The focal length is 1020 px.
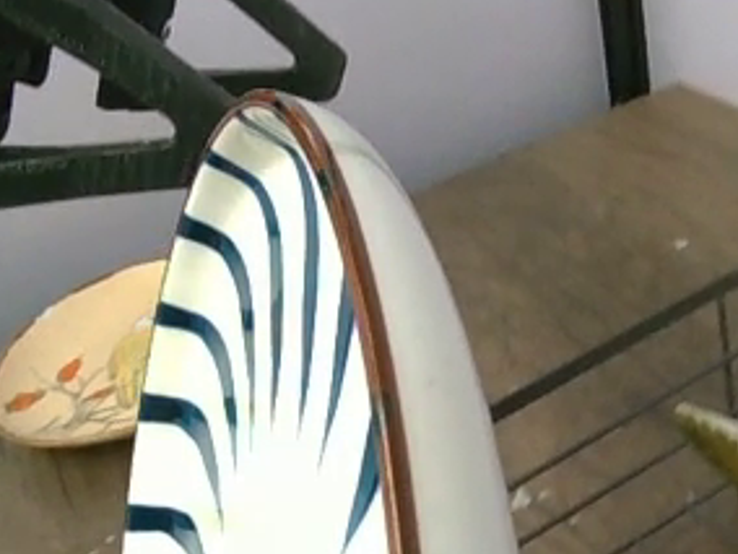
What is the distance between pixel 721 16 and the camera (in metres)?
0.79

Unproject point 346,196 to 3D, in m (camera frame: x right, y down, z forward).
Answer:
(-0.002, -0.008, 0.107)

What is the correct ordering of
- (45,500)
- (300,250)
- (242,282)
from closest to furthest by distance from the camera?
1. (300,250)
2. (242,282)
3. (45,500)

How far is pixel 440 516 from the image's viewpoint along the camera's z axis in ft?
0.25

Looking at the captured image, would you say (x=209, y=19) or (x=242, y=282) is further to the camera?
(x=209, y=19)

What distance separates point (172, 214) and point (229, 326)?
2.103 ft

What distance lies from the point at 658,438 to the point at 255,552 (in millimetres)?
380

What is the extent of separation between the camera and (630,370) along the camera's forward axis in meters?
0.58

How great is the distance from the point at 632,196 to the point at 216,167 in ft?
1.97

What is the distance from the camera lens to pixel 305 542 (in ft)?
0.56

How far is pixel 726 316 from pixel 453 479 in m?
0.56

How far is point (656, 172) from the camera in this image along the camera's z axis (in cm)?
76.0

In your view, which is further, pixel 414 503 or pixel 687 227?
pixel 687 227

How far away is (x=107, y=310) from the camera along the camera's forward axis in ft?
2.44

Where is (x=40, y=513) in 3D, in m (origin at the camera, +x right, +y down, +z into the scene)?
(-0.189, 0.137, 0.600)

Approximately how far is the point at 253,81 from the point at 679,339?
368mm

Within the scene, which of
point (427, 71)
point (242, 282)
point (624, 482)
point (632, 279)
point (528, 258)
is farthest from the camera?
point (427, 71)

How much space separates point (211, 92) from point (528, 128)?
2.443 feet

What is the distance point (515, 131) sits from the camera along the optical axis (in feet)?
3.03

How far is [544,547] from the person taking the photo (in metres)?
0.48

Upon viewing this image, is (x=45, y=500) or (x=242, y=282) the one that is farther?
(x=45, y=500)

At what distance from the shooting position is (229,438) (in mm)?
201

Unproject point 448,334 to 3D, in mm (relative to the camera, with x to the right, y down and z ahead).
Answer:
(7, 5, 91)
